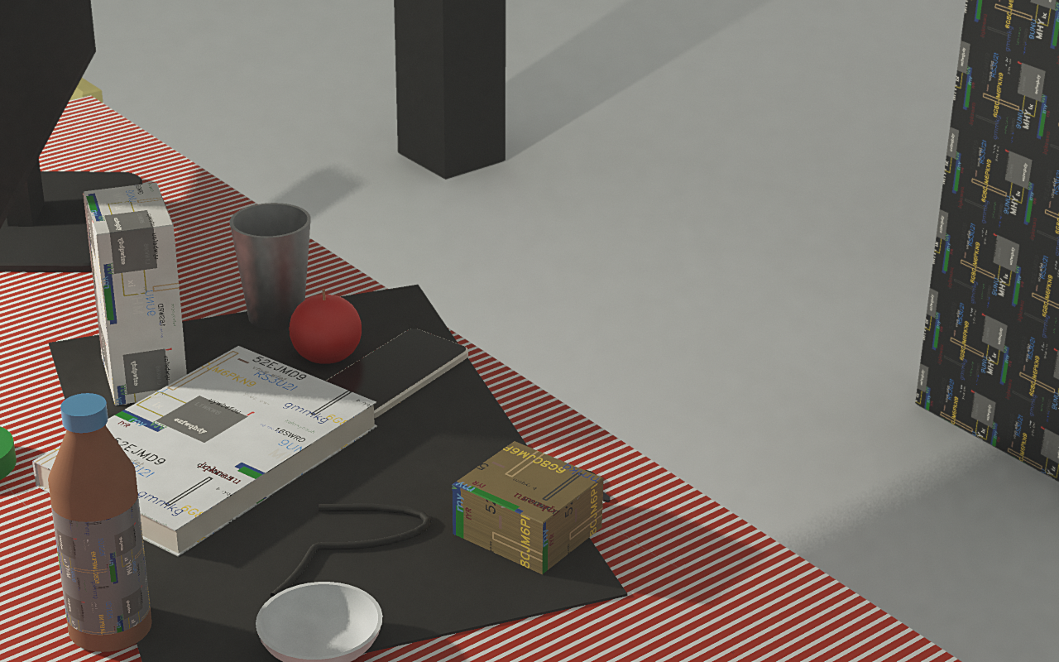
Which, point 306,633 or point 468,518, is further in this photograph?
point 468,518

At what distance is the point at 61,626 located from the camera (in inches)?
53.79

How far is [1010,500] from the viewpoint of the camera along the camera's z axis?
3.12 metres

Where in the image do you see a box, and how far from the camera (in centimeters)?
(527, 506), 141.8 centimeters

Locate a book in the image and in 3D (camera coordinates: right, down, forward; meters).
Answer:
(227, 442), at (-0.244, 0.090, 1.535)

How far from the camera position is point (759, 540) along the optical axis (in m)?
1.47

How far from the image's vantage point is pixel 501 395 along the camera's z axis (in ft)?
5.43

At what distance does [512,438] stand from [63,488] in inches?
16.98

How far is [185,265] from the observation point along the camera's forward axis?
1867mm

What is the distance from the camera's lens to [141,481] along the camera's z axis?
1484 millimetres

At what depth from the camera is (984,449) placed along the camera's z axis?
10.683ft

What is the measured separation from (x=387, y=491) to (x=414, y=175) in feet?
9.04

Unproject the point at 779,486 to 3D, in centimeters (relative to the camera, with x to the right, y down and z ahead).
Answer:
(41.5, 25.7, 315.2)

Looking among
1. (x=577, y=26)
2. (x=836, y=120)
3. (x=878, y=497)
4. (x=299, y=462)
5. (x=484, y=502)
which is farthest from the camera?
(x=577, y=26)

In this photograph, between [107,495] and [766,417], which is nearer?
[107,495]

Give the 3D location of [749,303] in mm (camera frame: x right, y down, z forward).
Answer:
(429, -54, 3714)

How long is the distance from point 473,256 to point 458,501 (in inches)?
96.49

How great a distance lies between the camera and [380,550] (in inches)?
57.00

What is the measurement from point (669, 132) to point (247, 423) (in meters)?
2.99
